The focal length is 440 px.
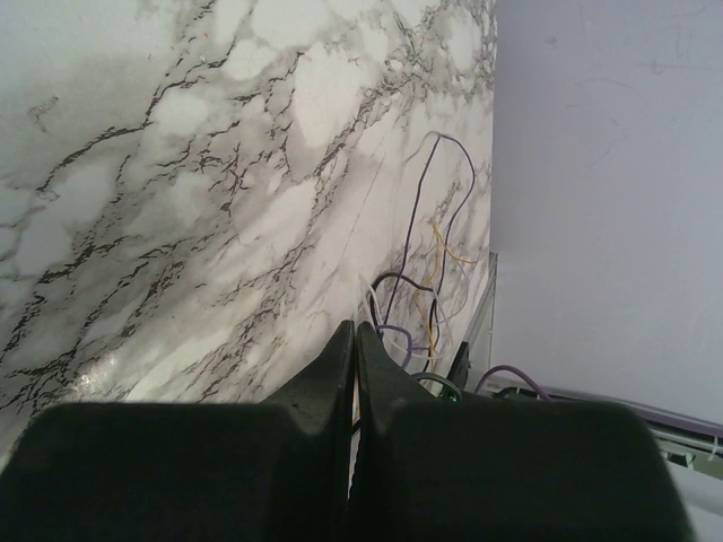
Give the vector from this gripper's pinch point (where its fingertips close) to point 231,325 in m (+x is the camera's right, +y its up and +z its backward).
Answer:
(-0.044, -0.003, -0.022)

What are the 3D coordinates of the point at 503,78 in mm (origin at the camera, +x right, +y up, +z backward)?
(191, 261, -591)

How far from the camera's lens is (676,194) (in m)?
0.579

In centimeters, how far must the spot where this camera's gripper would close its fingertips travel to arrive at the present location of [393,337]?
18.9

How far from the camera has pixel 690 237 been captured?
597mm

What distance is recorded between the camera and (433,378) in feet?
1.428

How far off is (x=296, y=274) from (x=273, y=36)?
0.327 feet

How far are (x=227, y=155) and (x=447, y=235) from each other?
1.002 feet

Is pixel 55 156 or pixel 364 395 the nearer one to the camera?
pixel 364 395

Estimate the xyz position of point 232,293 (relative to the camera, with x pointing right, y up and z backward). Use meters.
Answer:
(-0.049, -0.008, -0.170)

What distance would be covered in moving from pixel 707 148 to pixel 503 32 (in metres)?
0.291

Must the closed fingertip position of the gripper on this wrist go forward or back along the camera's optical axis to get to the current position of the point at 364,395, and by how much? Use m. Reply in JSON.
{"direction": "back", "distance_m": 0.065}

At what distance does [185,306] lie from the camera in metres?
0.150

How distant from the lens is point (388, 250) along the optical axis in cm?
30.3

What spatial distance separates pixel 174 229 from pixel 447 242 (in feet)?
1.087

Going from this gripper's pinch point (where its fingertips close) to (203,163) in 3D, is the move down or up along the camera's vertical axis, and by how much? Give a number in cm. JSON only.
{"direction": "up", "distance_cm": 5.5}

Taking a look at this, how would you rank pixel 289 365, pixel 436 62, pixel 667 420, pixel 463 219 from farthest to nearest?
pixel 667 420 > pixel 463 219 > pixel 436 62 > pixel 289 365

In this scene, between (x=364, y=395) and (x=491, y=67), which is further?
(x=491, y=67)

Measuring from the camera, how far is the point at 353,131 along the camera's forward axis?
23.6cm

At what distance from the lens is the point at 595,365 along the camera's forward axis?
2.483 ft

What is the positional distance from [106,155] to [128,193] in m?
0.012

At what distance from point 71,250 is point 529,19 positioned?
60.5 centimetres

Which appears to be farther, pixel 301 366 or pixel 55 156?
pixel 301 366

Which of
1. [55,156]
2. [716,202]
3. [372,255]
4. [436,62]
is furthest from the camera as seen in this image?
[716,202]

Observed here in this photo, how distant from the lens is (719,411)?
0.708 metres

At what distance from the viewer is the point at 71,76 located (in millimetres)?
107

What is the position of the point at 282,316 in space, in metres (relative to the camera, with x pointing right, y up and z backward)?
(-0.036, -0.020, -0.202)
